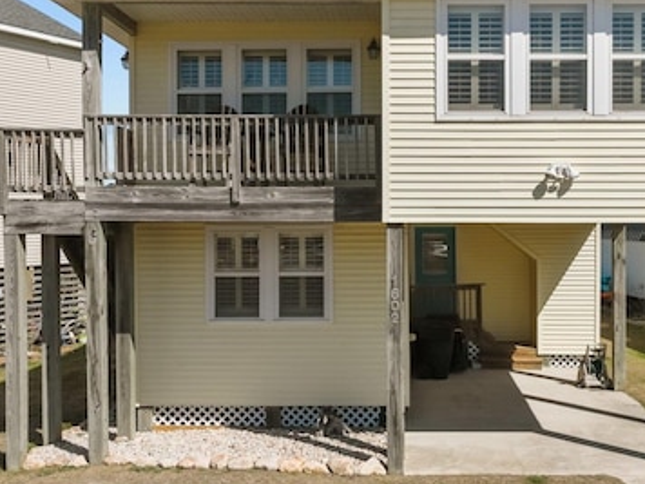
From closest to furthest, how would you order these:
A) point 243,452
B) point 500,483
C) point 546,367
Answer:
point 500,483, point 243,452, point 546,367

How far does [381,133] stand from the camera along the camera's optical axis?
316 inches

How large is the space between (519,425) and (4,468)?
709cm

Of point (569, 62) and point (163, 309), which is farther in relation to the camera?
point (163, 309)

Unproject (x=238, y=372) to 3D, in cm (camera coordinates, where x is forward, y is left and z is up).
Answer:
(999, 125, -197)

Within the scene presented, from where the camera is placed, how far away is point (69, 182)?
29.6 feet

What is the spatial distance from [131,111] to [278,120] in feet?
9.44

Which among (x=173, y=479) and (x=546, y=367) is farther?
(x=546, y=367)

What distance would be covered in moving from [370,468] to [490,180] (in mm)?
3871

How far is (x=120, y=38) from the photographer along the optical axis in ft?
33.8

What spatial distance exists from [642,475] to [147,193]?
7.15 metres

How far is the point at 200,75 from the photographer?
10.1 meters

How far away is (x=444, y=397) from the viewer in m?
11.3

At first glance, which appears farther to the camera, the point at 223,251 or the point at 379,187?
the point at 223,251

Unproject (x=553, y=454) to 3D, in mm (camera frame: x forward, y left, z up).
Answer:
(8320, -3078, -2818)

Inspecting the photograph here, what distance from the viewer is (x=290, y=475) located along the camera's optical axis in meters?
8.10

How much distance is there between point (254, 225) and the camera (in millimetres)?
9899

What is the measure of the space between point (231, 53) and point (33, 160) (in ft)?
10.4

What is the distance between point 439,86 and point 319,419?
5.24 meters

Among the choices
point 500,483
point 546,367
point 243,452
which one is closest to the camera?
point 500,483

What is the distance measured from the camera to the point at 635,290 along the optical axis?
22.9 metres

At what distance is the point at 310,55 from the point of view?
983 centimetres

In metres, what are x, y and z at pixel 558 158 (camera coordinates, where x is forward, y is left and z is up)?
(7.62, -2.91, 1.03)
